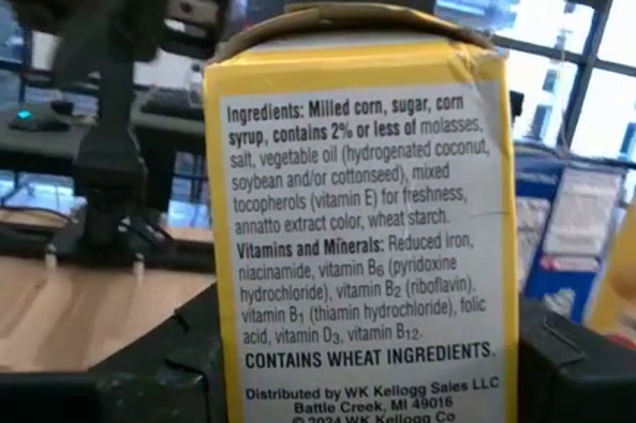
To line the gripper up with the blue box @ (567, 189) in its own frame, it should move 111 millimetres right and 22 millimetres down.
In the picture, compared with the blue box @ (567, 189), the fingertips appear lower.
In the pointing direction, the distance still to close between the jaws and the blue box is 113 millimetres.
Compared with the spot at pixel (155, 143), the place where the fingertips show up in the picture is lower.
